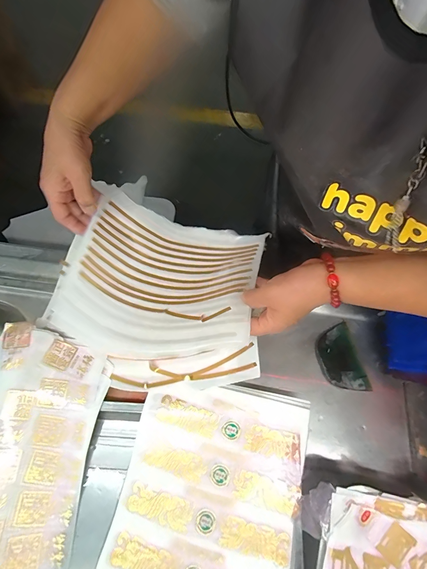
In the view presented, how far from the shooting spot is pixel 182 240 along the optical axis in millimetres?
448

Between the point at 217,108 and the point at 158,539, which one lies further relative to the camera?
the point at 217,108

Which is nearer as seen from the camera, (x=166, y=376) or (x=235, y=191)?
(x=166, y=376)

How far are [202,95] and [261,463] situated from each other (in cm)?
170.1

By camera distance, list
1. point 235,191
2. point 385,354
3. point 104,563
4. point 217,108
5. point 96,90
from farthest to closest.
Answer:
point 217,108, point 235,191, point 385,354, point 96,90, point 104,563

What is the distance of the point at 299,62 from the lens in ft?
0.511

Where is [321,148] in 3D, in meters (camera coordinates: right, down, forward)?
(0.066, -0.083, 0.176)

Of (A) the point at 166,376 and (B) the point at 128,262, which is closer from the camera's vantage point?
(A) the point at 166,376

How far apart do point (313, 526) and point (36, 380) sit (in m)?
0.337

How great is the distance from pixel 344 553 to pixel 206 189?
1148 mm

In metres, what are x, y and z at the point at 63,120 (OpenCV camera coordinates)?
(-0.176, -0.192, 0.339)

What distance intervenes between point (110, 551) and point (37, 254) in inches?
15.23

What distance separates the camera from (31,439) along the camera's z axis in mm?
330

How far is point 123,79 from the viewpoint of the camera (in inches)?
13.65

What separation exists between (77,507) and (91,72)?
489 mm

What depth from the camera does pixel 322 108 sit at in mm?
158

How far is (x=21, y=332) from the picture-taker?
14.39 inches

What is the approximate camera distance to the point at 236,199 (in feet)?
3.900

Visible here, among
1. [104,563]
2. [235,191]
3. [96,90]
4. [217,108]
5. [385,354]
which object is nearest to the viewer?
[104,563]

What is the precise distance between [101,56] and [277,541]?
21.77 inches

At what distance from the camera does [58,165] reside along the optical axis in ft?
1.133

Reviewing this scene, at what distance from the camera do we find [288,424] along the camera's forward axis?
0.329 m

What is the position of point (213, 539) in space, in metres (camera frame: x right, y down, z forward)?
(0.000, 0.267, 0.304)
